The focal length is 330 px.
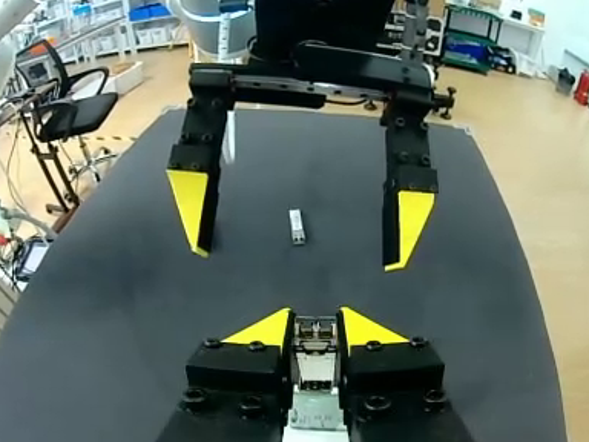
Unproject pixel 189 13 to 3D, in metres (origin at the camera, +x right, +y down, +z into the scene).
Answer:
(-0.117, -0.214, 0.277)

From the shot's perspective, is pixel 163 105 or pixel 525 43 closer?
pixel 163 105

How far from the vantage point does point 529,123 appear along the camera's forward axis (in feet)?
6.892

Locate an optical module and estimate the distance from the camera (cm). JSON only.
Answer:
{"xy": [313, 359], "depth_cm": 11.0}

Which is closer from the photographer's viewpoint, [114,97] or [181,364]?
[181,364]

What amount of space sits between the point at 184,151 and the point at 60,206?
1.876 meters

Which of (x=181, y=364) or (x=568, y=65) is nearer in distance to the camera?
(x=181, y=364)

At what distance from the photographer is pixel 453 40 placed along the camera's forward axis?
2828mm

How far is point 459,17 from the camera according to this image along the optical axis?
288.6 centimetres

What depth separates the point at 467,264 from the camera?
14.17 inches

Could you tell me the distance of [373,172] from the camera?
491 mm

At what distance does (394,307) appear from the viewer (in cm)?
32.9

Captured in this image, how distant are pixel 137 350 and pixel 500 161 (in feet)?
6.974

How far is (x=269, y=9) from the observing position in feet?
0.427

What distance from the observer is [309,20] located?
136 millimetres

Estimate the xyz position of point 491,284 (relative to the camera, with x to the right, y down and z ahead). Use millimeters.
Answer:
(235, 82, 335)

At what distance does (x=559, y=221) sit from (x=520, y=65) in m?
2.889

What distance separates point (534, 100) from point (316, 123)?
318.6 centimetres
